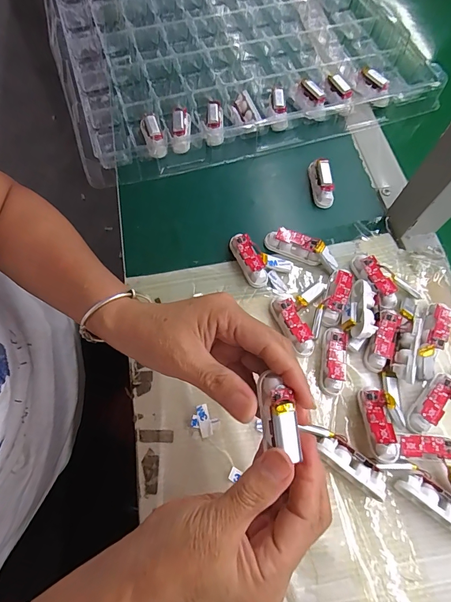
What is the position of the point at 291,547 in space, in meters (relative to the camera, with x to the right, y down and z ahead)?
(0.036, 0.137, 0.207)

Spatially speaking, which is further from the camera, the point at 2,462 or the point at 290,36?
the point at 290,36

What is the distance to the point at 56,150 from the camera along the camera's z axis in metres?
1.56

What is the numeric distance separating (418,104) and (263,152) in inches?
8.75

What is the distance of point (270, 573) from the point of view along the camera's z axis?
0.20 meters

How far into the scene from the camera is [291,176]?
445 mm

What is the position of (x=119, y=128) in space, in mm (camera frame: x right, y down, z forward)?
(-136, -218, 449)

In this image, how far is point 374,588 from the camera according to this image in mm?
285

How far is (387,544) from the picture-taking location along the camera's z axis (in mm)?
296

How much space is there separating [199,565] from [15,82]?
6.624 feet

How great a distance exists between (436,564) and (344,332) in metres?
0.19

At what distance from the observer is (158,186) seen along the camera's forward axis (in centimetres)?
42.4

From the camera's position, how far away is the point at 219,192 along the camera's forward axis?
1.413 ft

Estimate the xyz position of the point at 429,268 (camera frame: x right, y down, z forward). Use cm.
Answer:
(21.2, -3.4, 39.3)

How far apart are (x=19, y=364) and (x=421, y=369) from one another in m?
0.39

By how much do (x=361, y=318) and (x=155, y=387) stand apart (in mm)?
199

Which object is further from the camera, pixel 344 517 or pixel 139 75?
pixel 139 75

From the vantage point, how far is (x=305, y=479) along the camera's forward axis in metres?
0.22

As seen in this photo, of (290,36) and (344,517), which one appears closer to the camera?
(344,517)

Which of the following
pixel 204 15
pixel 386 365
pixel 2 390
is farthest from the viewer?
pixel 204 15

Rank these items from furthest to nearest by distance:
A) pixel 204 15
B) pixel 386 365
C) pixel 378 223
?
1. pixel 204 15
2. pixel 378 223
3. pixel 386 365

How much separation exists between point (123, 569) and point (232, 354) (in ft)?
0.47

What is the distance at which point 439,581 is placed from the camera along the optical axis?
290 mm
